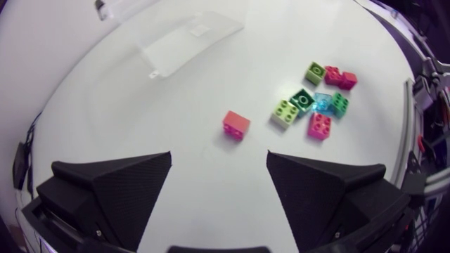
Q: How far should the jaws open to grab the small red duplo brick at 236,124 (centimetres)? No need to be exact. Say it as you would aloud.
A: Three centimetres.
